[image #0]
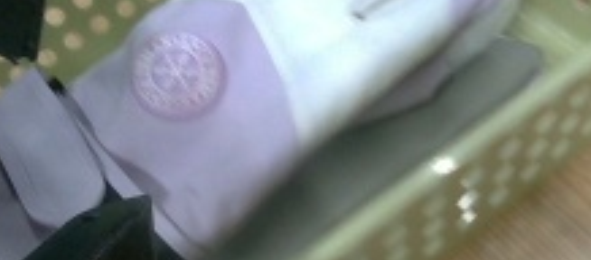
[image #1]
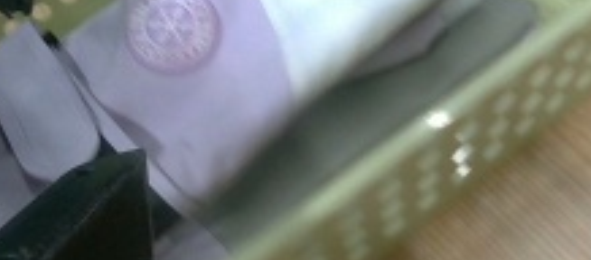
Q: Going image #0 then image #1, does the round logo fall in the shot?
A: No
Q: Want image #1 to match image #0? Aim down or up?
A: Up
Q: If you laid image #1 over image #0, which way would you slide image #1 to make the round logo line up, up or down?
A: Down
